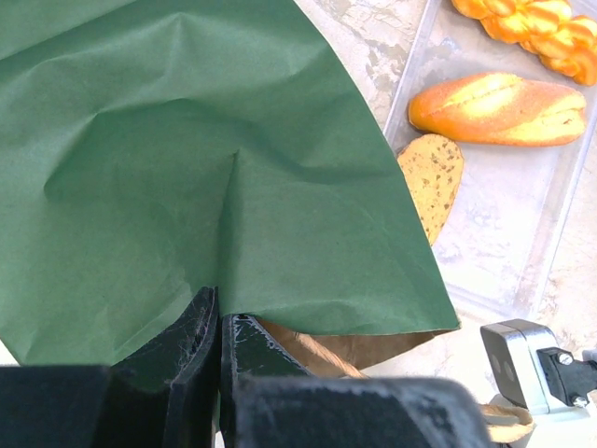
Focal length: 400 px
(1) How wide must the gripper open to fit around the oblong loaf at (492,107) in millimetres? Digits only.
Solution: 66
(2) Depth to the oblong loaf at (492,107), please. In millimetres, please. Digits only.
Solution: 364
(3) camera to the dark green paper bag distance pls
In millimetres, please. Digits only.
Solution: 208
